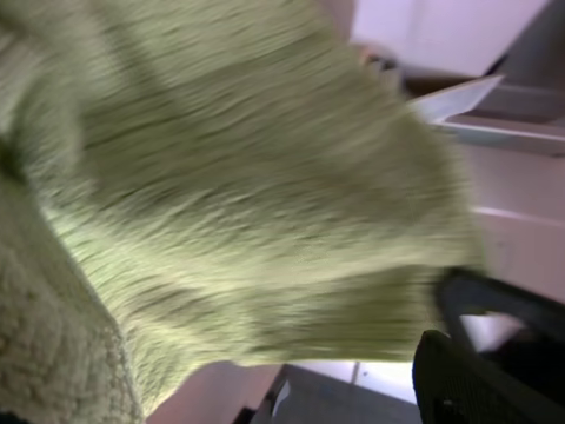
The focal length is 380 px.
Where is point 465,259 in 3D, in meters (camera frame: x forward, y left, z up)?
(0.152, -0.070, -0.018)

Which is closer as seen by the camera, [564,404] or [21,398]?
[21,398]

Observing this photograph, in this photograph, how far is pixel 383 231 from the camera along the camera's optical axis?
144mm

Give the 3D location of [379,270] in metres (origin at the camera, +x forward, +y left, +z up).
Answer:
(0.159, -0.039, -0.024)

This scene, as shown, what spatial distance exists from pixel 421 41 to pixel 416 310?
1051 millimetres

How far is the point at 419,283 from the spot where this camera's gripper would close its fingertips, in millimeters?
90

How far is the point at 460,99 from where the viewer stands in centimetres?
144.3

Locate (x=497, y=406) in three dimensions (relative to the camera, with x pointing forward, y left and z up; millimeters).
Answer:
(68, -37, -34)

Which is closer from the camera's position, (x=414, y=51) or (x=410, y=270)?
(x=410, y=270)

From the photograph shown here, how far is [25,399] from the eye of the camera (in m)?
0.062

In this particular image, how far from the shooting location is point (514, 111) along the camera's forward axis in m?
2.139

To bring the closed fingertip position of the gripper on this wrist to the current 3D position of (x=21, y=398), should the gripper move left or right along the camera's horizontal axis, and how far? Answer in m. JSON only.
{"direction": "left", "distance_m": 0.037}

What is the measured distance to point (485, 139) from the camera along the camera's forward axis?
2417 mm

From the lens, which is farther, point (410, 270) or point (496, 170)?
point (496, 170)

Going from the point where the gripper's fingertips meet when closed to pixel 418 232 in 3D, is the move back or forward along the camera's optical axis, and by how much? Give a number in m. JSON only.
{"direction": "forward", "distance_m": 0.051}

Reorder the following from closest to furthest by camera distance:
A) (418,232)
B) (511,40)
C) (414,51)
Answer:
(418,232) < (511,40) < (414,51)

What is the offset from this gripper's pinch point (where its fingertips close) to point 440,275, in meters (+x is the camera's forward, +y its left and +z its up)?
(0.061, -0.070, 0.009)

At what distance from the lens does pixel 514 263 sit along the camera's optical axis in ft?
9.072

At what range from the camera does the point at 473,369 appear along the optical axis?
0.077 m

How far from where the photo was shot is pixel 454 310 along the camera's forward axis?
0.509 feet

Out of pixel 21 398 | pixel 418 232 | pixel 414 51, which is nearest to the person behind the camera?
pixel 21 398

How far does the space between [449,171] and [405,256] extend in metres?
0.036

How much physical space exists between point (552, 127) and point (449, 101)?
3.166 feet

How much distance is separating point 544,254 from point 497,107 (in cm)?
117.1

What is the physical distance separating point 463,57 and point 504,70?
263mm

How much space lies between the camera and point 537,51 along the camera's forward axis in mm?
2320
